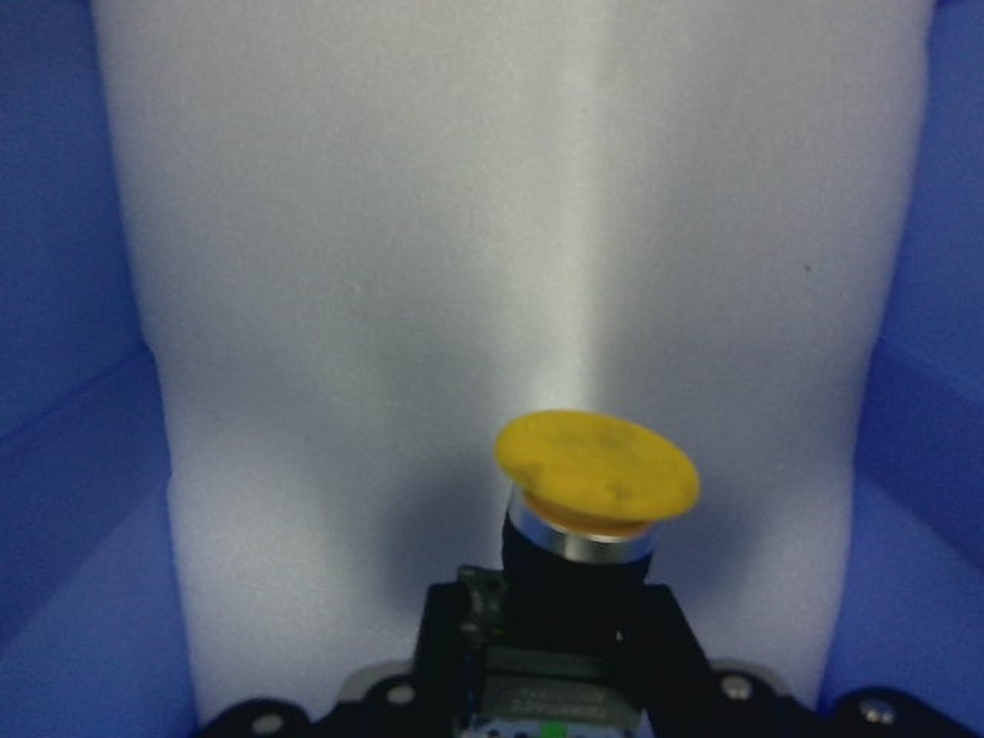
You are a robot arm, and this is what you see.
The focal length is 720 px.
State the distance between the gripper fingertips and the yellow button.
Approximately 4.2 centimeters.
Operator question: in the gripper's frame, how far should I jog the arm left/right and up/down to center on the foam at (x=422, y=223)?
Left by 2.8 centimeters, up by 9.0 centimeters.
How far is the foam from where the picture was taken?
Approximately 16.0 centimeters.
